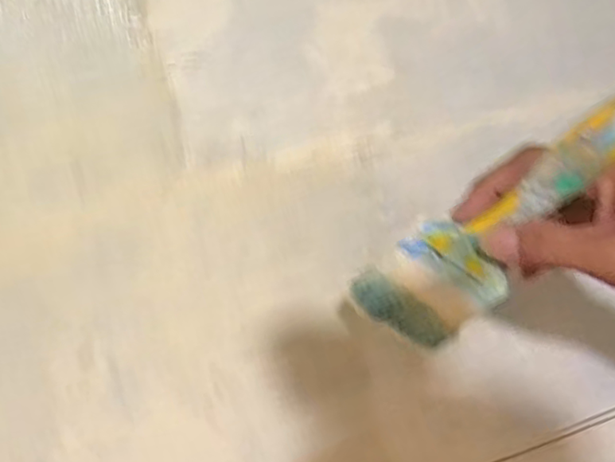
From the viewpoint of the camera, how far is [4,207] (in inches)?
18.17

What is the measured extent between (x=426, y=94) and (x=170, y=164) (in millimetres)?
208

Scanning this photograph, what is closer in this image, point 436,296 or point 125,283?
point 436,296

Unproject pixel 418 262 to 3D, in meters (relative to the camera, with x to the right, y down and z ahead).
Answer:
(0.061, 0.017, 0.346)

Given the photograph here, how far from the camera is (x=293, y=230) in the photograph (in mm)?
496

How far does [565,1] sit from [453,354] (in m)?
0.297

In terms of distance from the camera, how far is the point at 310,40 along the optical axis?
482 mm

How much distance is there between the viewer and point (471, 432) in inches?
21.53

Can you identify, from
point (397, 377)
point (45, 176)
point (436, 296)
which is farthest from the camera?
point (397, 377)

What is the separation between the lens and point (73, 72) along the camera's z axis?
46.0cm

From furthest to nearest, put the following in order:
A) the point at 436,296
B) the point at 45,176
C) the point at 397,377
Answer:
the point at 397,377
the point at 45,176
the point at 436,296

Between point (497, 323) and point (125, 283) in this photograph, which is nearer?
point (125, 283)

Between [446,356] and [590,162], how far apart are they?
0.288 meters

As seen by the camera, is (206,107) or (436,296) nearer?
(436,296)

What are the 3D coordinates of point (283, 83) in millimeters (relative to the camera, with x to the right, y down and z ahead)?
(-18, -112, 481)

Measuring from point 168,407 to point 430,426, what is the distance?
223 mm

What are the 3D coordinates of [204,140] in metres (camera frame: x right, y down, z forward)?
(-0.078, -0.068, 0.479)

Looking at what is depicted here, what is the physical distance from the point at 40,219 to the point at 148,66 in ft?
0.449

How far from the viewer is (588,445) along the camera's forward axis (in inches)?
23.13

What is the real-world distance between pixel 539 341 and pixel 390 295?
0.246 metres

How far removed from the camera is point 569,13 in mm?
488

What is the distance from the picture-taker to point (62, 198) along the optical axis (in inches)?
18.34

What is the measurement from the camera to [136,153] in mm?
474
